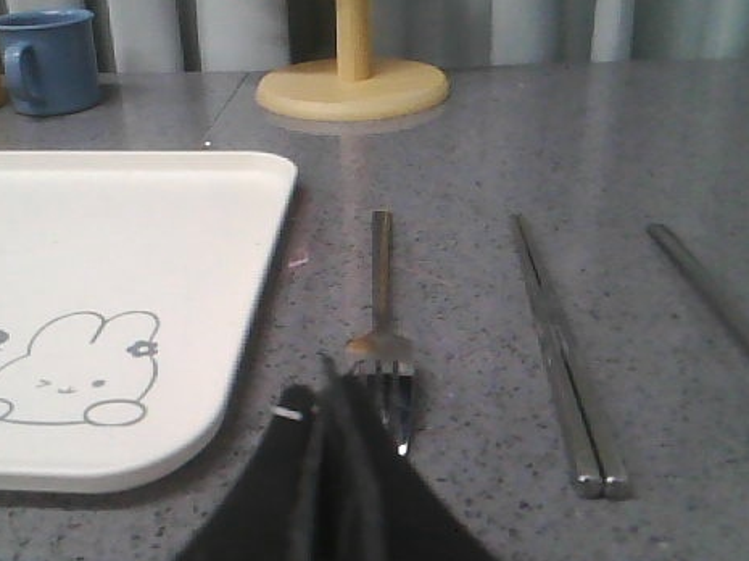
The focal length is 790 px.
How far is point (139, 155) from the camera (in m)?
0.467
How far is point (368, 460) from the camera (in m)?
0.089
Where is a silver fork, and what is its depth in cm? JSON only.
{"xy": [382, 355], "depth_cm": 26.1}
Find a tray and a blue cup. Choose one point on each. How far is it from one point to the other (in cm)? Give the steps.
Tray: at (23, 319), depth ≈ 32.2 cm
Blue cup: at (45, 45), depth ≈ 57.7 cm
Offset in the image plane ≈ 18.4 cm
Depth offset = 57.7 − 32.2 = 25.5 cm
Straight-line distance = √(offset in the image plane² + depth offset²) = √(18.4² + 25.5²) = 31.4 cm
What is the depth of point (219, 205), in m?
0.422
